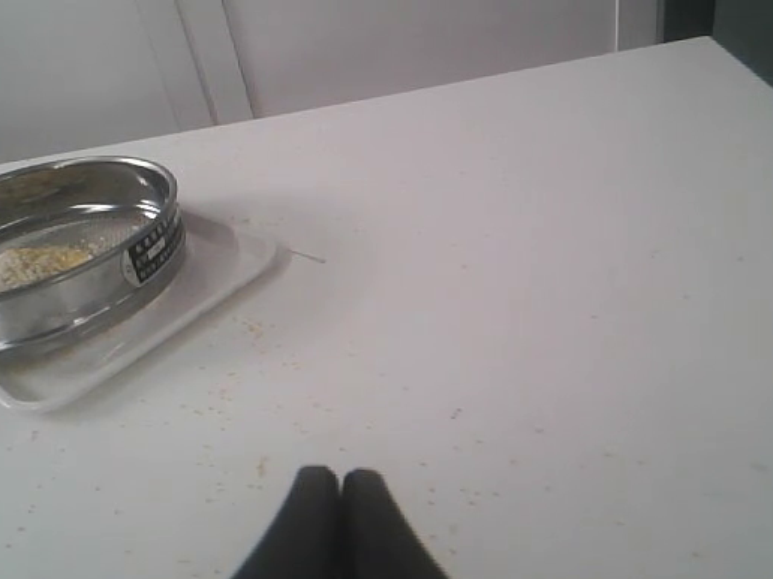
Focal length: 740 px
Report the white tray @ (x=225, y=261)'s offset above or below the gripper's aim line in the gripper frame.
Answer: Down by 58 millimeters
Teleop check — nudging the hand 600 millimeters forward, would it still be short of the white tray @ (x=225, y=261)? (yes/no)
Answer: No
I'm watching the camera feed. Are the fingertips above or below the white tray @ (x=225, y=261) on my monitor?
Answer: Below
